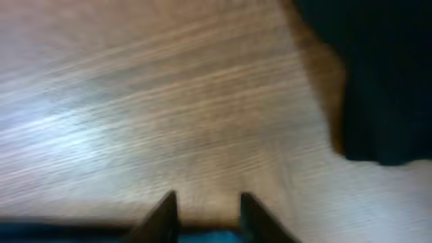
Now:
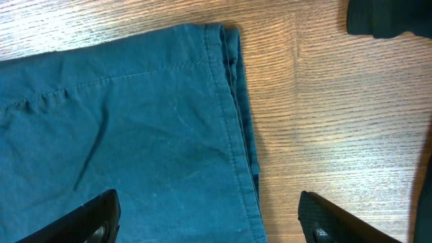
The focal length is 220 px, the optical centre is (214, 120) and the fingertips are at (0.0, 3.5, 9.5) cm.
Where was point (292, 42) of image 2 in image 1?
[281, 172]
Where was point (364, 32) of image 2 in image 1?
[364, 159]
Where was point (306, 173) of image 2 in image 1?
out of view
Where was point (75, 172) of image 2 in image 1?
out of view
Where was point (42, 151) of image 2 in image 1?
out of view
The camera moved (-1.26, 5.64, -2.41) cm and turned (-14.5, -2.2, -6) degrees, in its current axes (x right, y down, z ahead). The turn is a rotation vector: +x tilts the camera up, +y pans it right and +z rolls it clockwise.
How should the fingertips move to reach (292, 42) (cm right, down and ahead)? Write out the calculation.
Match in image 1: (281, 172)
Lens distortion: small
With the camera's turn undone = (281, 172) rotated by (14.5, 2.2, 6) degrees = (285, 123)
Shift in y = 123 − 42 = 81 px
Pixels from centre = 123 − 120 = 3 px
Depth = (focal length × move down − pixels from centre × move ahead) ÷ shift = (220 × 5.64 − 3 × (-2.41)) ÷ 81 = (1240.8 − (-7.23)) ÷ 81 = 1248.03 ÷ 81 = 15.4 cm
Right of the camera = (x − centre x) × depth ÷ focal length = (292 − 214) × 15.4 ÷ 220 = 5.5 cm
Down from the camera = (y − centre y) × depth ÷ focal length = (42 − 120) × 15.4 ÷ 220 = -5.5 cm
From the fingertips = (right, down, depth) − fingertips = (5.5, -5.5, 15.4) − (0.0, 3.5, 9.5) = (5.5, -9.0, 5.9) cm
Is that point where the fingertips would close? no
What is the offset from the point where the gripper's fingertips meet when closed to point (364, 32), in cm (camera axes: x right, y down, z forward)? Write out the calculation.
Match in image 1: (364, 159)
Lens distortion: small
With the camera's turn undone = (364, 159) rotated by (14.5, 2.2, 6) degrees = (371, 119)
Shift in y = 119 − 32 = 87 px
Pixels from centre = 119 − 120 = -1 px
Depth = (focal length × move down − pixels from centre × move ahead) ÷ shift = (220 × 5.64 − (-1) × (-2.41)) ÷ 87 = (1240.8 − 2.41) ÷ 87 = 1238.39 ÷ 87 = 14.2 cm
Right of the camera ≈ 9.8 cm
Down from the camera ≈ -5.9 cm
From the fingertips = (right, down, depth) − fingertips = (9.8, -5.9, 14.2) − (0.0, 3.5, 9.5) = (9.8, -9.4, 4.7) cm
Is that point where the fingertips would close? no
